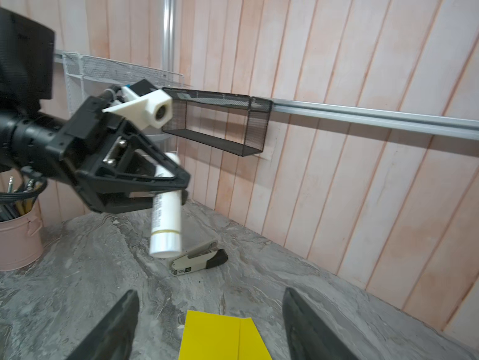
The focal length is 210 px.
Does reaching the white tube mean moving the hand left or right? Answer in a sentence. The white tube lies to the gripper's left.
